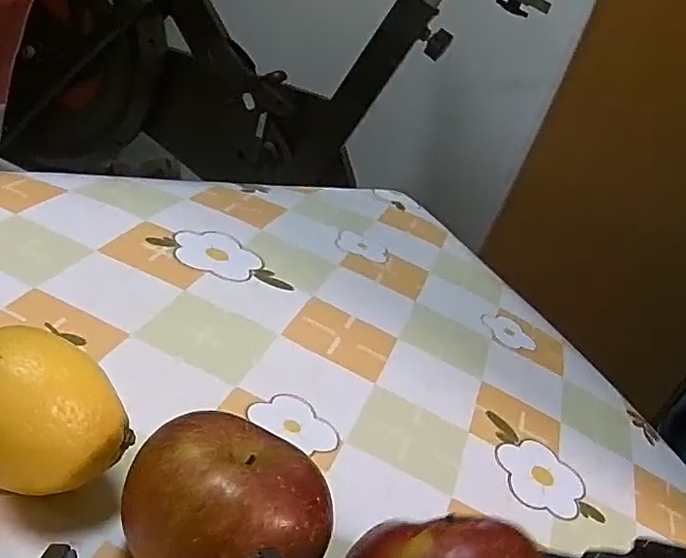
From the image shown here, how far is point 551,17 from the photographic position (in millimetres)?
1285

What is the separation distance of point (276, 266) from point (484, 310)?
0.511 ft

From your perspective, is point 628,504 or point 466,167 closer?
point 628,504

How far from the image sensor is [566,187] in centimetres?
82.8

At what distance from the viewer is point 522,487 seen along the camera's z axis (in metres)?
0.349

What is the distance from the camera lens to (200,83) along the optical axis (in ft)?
4.084

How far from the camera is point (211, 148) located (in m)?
1.293

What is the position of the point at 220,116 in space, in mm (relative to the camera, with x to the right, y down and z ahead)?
(-208, -291, 1259)

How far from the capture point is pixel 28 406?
20.7 centimetres

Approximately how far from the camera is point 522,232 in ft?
2.831

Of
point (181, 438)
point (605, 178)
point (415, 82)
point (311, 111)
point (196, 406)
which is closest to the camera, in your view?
point (181, 438)

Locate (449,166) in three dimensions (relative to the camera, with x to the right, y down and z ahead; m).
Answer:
(0.221, -0.229, 1.455)

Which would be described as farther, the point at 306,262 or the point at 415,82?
the point at 415,82

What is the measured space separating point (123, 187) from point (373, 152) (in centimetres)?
106.0

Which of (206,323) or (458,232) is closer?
(206,323)

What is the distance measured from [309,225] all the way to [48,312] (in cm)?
23.3

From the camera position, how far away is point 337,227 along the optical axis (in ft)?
1.741

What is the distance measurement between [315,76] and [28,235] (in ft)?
3.764

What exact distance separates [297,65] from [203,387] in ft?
4.034

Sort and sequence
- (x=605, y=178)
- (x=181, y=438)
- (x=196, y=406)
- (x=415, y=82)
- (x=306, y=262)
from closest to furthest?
1. (x=181, y=438)
2. (x=196, y=406)
3. (x=306, y=262)
4. (x=605, y=178)
5. (x=415, y=82)

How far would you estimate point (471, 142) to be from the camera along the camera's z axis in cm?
142.5

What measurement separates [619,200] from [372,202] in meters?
0.361

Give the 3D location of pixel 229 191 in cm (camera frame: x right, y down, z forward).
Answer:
(-8.1, -6.4, 52.3)
